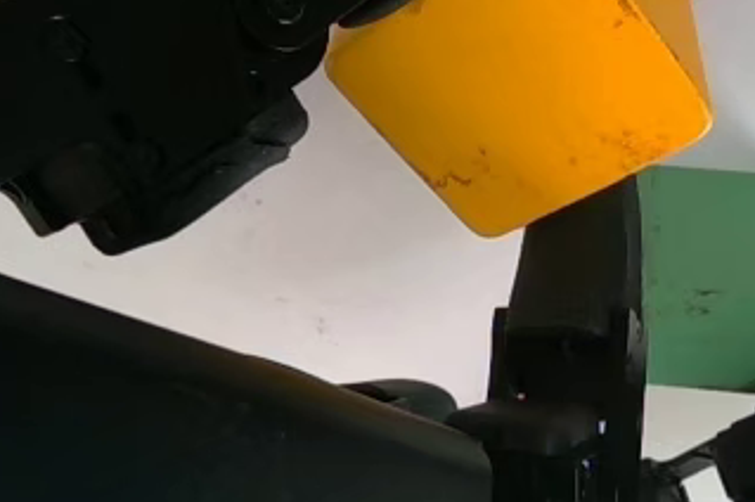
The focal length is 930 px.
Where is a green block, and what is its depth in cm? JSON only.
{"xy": [730, 290], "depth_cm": 26.1}
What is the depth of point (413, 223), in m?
0.31
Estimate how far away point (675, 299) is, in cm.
26.5
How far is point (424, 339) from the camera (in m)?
0.35
